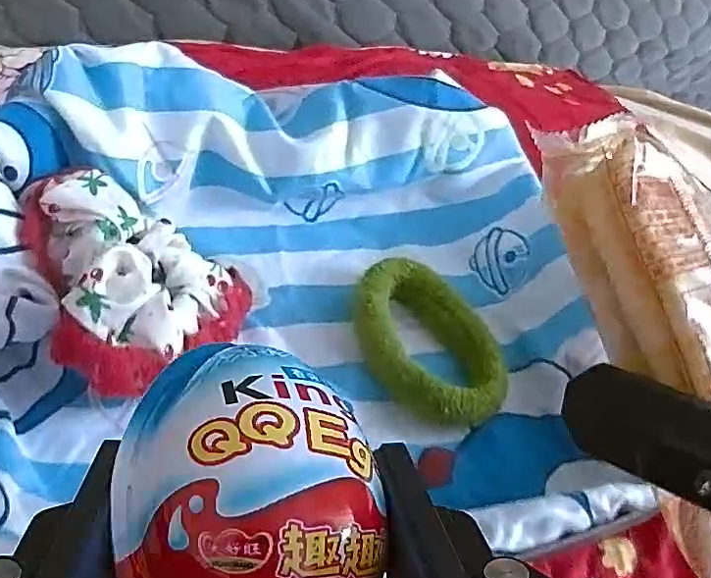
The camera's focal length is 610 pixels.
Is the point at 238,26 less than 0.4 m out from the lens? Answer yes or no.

No.

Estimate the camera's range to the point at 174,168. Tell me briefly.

The camera sees the point at 174,168 at a depth of 27.1 cm.

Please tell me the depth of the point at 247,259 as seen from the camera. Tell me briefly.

The point at 247,259 sits 29.1 cm from the camera.

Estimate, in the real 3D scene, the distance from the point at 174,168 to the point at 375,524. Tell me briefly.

A string stretched from the point at 174,168 to the point at 375,524 would measure 21.8 cm.

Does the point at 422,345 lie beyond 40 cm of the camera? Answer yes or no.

No.

